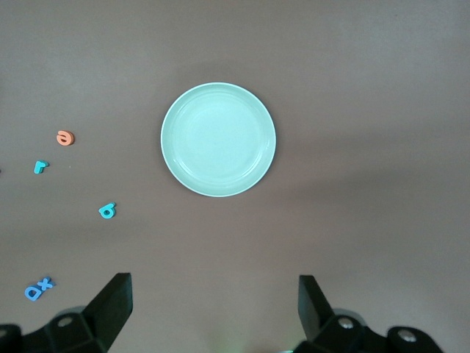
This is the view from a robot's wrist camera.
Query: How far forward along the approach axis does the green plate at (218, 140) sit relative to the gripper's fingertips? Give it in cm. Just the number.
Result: 35.9
